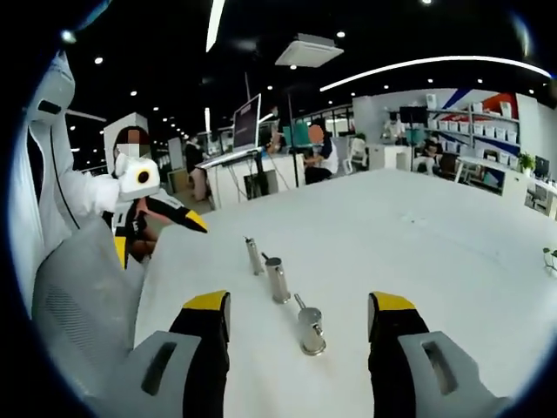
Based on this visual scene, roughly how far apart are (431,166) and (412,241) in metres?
4.14

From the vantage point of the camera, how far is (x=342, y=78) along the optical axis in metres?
3.68

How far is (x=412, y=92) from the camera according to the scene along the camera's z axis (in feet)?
11.55

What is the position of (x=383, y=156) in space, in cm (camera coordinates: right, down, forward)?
(168.7, -103.4, 296.8)

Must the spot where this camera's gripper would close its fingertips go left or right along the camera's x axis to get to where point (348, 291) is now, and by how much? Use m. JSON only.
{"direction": "right", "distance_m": 0.075}

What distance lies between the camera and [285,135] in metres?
1.96

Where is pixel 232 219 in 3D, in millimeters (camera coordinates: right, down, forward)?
(-170, 20, 521)

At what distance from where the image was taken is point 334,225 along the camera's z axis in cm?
41.9

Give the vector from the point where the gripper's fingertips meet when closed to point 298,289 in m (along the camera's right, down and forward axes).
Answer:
(0.007, 0.047, 0.122)

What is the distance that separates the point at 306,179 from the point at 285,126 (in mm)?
812

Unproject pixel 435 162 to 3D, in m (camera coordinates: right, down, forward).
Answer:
(3.402, -1.190, 3.249)

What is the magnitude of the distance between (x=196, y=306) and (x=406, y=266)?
0.29 meters

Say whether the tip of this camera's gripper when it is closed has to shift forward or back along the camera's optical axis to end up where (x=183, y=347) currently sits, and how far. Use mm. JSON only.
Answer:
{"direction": "back", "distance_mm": 77}

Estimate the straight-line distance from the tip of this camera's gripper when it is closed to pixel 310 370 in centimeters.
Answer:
9.5

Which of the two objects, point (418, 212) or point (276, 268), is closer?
point (276, 268)

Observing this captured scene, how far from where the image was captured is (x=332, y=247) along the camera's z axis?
1.100 ft

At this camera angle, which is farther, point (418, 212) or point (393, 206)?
point (393, 206)

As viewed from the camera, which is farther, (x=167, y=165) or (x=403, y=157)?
(x=167, y=165)

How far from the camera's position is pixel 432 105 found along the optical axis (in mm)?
3206

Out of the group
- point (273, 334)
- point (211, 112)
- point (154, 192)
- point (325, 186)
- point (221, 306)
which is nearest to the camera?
point (221, 306)

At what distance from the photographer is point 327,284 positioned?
250 millimetres

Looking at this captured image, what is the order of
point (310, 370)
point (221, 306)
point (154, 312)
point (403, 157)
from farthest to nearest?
point (403, 157)
point (154, 312)
point (310, 370)
point (221, 306)

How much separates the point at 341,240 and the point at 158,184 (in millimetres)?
362

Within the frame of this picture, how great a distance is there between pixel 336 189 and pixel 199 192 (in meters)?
3.43

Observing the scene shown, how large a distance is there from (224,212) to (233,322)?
44.5 cm

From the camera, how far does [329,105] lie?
499.0cm

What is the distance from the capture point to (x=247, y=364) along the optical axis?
0.467ft
